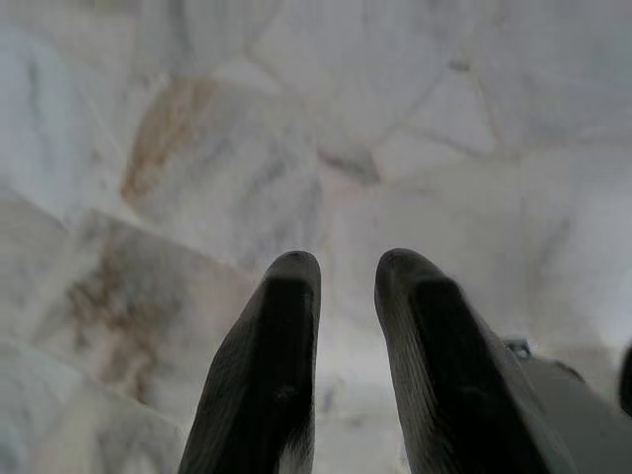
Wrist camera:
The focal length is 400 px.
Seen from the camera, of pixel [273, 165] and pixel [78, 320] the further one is pixel [78, 320].
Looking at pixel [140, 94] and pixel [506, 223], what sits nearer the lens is pixel [506, 223].
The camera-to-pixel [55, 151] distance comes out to 86 centimeters.
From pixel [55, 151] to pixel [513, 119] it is 90 centimeters.
